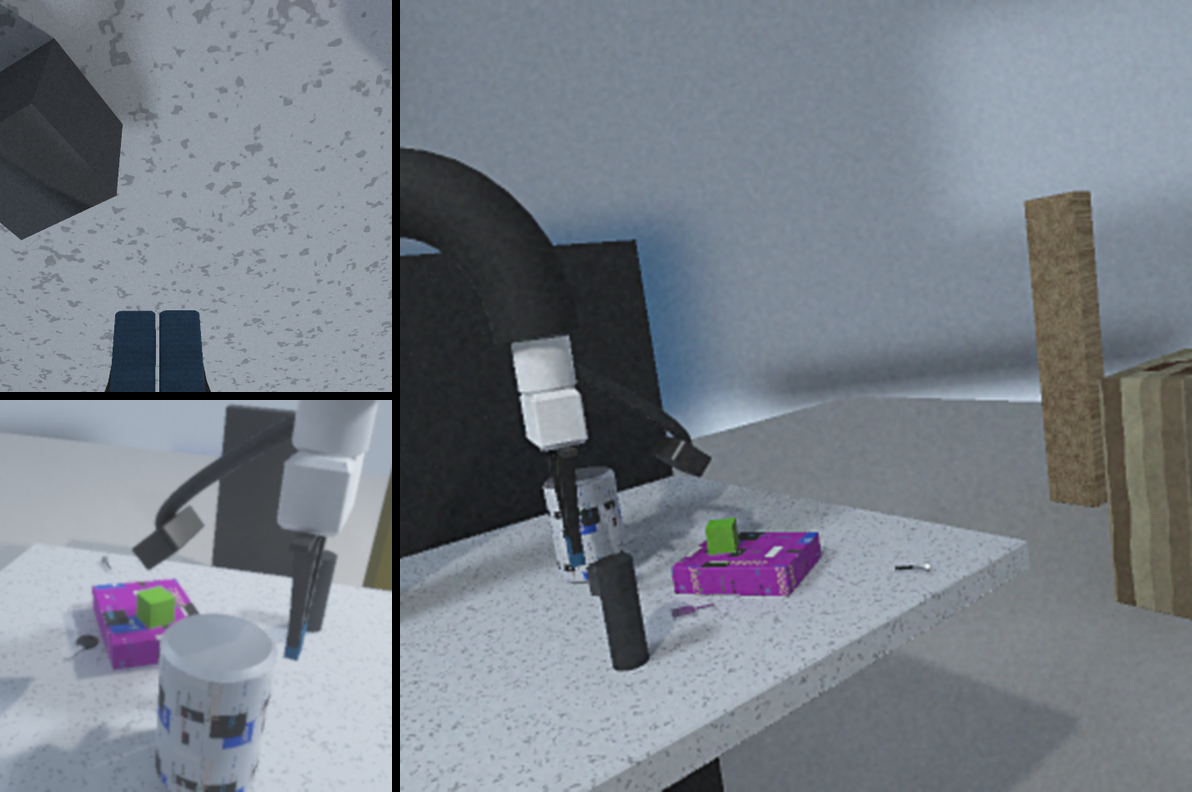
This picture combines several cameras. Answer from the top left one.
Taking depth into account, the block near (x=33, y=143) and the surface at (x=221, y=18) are 5.4 cm apart.
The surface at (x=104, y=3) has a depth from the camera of 11.4 cm.
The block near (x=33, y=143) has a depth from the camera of 10.4 cm.
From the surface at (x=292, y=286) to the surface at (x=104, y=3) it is 13.0 cm.
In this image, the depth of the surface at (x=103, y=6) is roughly 11.5 cm.
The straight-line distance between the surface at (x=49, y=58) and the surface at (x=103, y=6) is 1.8 cm.
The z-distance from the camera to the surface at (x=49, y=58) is 11.2 cm.
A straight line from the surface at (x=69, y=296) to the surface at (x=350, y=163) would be 11.7 cm long.
